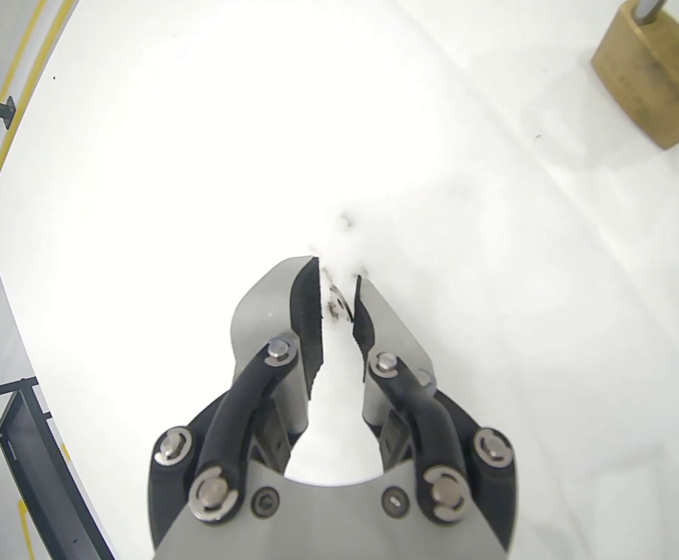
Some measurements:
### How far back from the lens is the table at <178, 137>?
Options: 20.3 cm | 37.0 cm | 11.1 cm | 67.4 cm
20.3 cm

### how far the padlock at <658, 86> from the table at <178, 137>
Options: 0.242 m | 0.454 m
0.242 m

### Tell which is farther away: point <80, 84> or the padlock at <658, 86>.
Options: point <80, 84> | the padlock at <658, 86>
point <80, 84>

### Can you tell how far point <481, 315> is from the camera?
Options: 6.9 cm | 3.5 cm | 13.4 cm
13.4 cm

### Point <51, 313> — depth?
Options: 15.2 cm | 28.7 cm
28.7 cm

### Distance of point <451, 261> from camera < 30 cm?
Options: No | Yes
Yes

